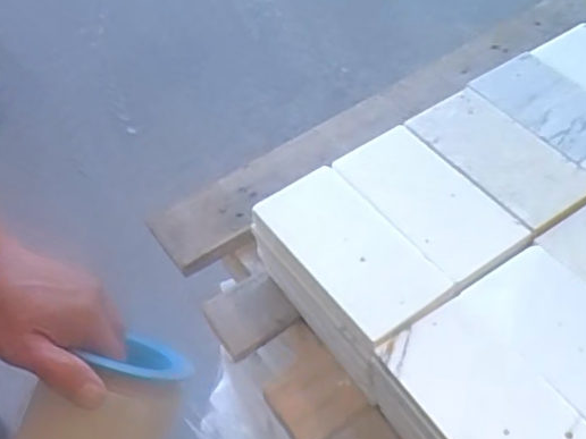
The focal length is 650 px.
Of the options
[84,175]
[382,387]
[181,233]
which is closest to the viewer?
[382,387]

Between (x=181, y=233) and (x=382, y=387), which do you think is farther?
(x=181, y=233)

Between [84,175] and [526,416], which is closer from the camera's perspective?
[526,416]

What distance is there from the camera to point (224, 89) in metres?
2.013

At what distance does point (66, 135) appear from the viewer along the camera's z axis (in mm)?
1946

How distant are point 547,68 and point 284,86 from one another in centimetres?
142.2

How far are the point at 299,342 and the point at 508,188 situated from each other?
21.6cm

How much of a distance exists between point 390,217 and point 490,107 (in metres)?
0.158

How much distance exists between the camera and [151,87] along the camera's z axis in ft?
6.808

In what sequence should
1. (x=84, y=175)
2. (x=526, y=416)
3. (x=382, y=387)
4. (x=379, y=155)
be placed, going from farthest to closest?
1. (x=84, y=175)
2. (x=379, y=155)
3. (x=382, y=387)
4. (x=526, y=416)

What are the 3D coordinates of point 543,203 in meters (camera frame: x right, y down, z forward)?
(0.193, -0.012, 0.498)

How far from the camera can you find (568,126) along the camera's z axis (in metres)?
0.542

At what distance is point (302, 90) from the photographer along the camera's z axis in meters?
1.930

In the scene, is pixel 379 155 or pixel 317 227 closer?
pixel 317 227

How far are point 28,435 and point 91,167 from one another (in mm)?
1159

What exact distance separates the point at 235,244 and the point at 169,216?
0.071 metres

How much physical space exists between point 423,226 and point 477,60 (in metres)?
0.355

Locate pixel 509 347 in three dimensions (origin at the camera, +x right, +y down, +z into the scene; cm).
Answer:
(14.3, 8.5, 42.7)

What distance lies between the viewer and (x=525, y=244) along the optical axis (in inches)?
18.79

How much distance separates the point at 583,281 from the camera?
1.476 ft

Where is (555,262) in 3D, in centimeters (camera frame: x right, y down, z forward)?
(18.8, 3.1, 46.2)

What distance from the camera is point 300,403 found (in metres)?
0.495

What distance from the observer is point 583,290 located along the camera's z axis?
0.446m
